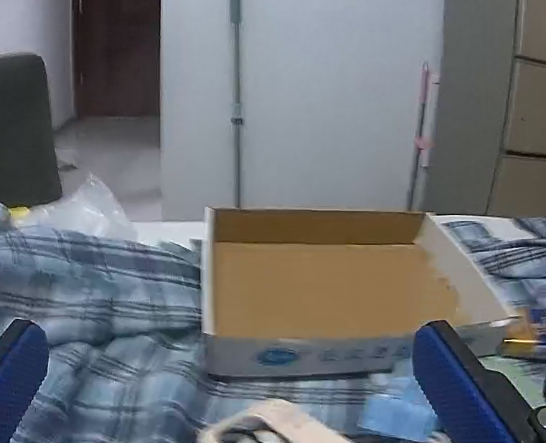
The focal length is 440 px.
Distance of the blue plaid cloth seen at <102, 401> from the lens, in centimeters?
25.8 centimeters
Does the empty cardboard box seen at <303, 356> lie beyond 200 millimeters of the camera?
yes
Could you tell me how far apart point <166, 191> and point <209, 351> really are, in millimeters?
1284 millimeters
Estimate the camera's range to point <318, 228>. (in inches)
17.9 inches
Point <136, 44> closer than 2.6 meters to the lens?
no
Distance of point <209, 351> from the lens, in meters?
0.279 meters
